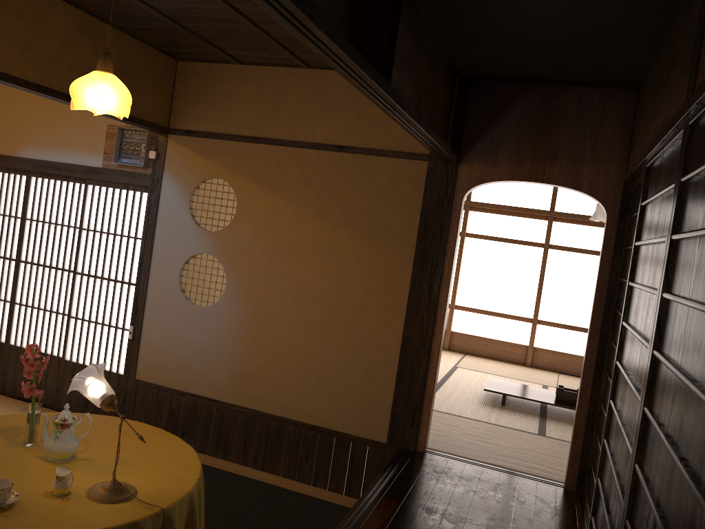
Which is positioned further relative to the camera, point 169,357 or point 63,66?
point 169,357

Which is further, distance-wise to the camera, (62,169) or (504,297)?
(504,297)

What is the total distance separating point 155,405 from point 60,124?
2.53 meters

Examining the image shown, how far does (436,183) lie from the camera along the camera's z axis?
4215mm

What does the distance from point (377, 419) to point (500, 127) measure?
2.20m

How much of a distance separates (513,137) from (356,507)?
8.20 ft

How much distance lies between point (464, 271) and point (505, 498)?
29.1 feet

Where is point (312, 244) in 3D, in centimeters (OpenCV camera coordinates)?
(-30, -2, 451)

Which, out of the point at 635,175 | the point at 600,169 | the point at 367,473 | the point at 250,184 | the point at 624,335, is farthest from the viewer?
the point at 250,184

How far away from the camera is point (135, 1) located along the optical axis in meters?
3.57

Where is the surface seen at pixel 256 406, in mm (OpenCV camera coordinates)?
(-728, 1211, 4625)

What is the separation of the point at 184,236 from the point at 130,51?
1425 millimetres

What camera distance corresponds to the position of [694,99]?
1918 millimetres

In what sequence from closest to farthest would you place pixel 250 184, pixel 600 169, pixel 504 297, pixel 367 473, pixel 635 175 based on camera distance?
pixel 635 175, pixel 600 169, pixel 367 473, pixel 250 184, pixel 504 297

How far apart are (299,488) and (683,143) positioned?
11.4 ft

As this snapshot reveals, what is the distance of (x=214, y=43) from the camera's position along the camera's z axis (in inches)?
168

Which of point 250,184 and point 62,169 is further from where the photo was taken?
point 62,169

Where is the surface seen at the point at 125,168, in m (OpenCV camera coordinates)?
(-1.87, -0.65, 5.03)

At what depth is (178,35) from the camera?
4.20 meters

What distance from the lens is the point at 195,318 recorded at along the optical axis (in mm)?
4804

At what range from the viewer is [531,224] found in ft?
39.7

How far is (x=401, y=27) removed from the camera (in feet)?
9.10

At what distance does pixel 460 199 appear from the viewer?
4.17 m
